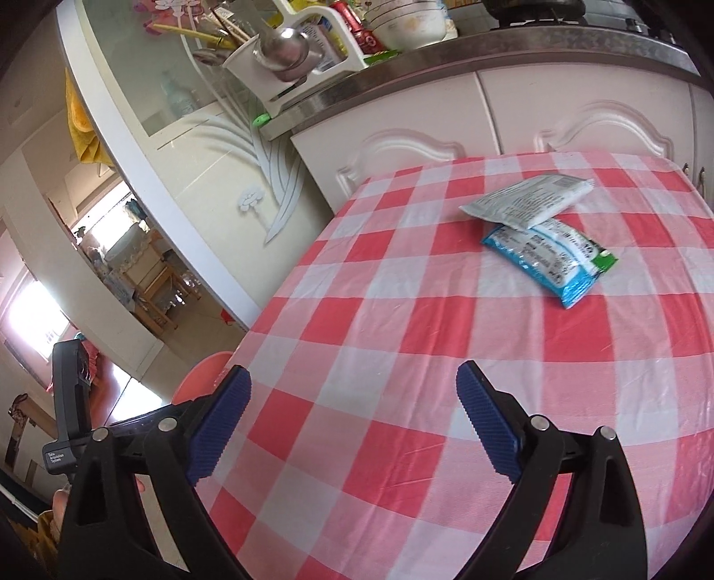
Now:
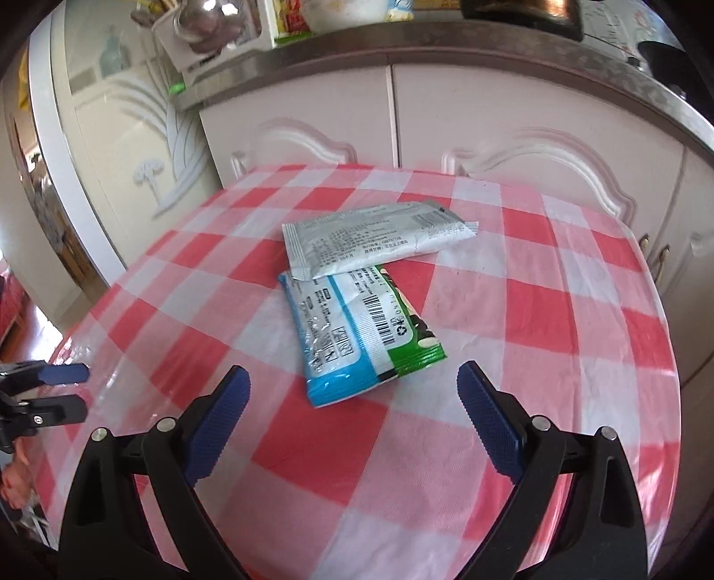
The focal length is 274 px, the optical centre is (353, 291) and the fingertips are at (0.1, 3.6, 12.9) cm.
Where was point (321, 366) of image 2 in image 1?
[562, 279]
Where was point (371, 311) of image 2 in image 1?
[571, 241]
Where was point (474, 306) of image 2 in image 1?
[613, 232]
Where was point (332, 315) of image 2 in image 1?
[553, 247]
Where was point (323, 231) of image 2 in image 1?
[504, 203]
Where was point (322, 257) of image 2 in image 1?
[521, 216]
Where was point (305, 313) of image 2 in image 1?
[530, 254]
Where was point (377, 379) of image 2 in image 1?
[593, 279]
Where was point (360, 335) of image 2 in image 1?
[574, 255]
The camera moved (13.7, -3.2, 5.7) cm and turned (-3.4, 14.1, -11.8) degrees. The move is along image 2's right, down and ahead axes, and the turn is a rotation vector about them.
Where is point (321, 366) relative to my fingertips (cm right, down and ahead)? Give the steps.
Same point in image 1: (562, 279)
Lens distortion: too large to triangulate
Estimated depth: about 14.6 cm
Right of the camera = (x - centre x) * depth / focal length = (321 - 353) * 14.6 / 274 = -1.7 cm
Down from the camera = (y - centre y) * depth / focal length = (366 - 291) * 14.6 / 274 = 4.0 cm
Offset = (right, down, depth) - fingertips = (-1.7, 4.0, 14.6) - (0.1, 3.6, 12.9) = (-1.8, 0.4, 1.7) cm
Between the fingers? no
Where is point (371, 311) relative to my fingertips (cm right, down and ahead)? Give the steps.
Same point in image 1: (571, 241)
Lens distortion: too large to triangulate
Estimated depth: about 16.2 cm
Right of the camera = (x - centre x) * depth / focal length = (371 - 353) * 16.2 / 274 = 1.1 cm
Down from the camera = (y - centre y) * depth / focal length = (311 - 291) * 16.2 / 274 = 1.2 cm
Offset = (right, down, depth) - fingertips = (1.1, 1.2, 16.2) - (0.1, 3.6, 12.9) = (1.0, -2.4, 3.3) cm
Between the fingers? no
